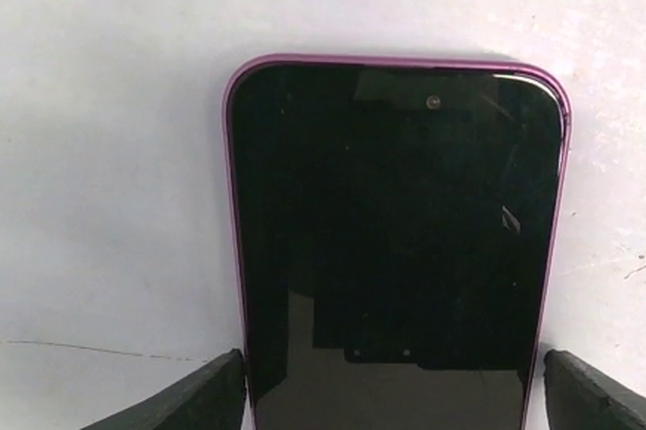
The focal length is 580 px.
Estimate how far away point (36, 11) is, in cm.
11.9
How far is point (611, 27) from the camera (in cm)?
12.0
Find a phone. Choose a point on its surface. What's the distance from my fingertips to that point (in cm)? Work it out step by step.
Where the fingertips would meet: pixel (394, 363), depth ≈ 14.9 cm
Phone: pixel (398, 182), depth ≈ 12.5 cm
Forward = object depth − fingertip depth = 12.5 − 14.9 = -2.4 cm
Right of the fingertips ≈ 0.1 cm
Down from the fingertips ≈ -4.2 cm
Total distance = √(forward² + right² + down²) = √((-2.4)² + 0.1² + (-4.2)²) = 4.8 cm
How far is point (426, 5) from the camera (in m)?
0.12
